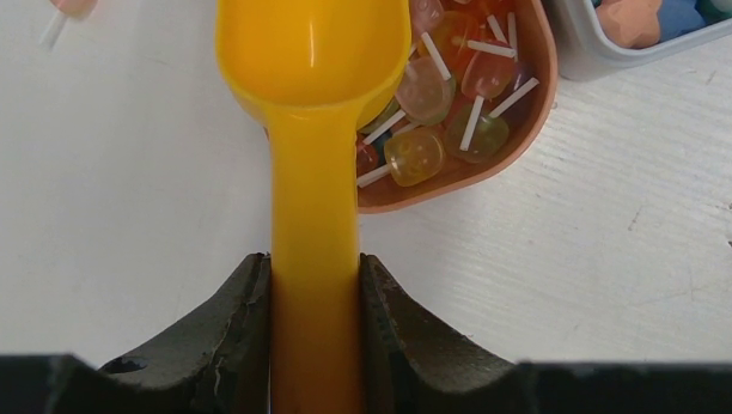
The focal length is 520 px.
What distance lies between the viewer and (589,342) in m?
0.224

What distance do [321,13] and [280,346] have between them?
0.306 ft

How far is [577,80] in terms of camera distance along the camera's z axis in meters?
0.204

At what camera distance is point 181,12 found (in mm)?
232

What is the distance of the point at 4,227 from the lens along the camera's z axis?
271 mm

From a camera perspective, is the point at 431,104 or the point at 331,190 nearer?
the point at 331,190

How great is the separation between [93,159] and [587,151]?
22.9cm

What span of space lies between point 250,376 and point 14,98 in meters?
0.252

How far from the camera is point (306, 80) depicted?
0.146 metres

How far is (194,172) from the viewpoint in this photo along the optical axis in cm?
24.4

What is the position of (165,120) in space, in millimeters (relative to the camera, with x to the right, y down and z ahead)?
(-96, -42, 242)

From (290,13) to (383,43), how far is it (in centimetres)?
2.9

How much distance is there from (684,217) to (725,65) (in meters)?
0.058

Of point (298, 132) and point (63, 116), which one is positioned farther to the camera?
point (63, 116)

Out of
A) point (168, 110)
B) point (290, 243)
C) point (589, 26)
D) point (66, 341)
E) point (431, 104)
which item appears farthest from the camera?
point (66, 341)

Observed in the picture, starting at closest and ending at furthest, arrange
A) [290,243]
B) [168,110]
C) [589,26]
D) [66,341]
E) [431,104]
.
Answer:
[290,243], [589,26], [431,104], [168,110], [66,341]

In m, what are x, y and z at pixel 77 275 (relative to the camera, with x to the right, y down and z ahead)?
(-0.155, 0.037, 0.266)

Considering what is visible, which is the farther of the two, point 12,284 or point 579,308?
point 12,284

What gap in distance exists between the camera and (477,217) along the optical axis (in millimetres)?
224

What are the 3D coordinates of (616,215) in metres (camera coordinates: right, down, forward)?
(0.099, 0.004, 0.214)

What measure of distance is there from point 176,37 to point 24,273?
15.8cm

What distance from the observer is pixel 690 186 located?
20.8 centimetres

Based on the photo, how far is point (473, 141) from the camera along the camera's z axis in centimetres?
19.2
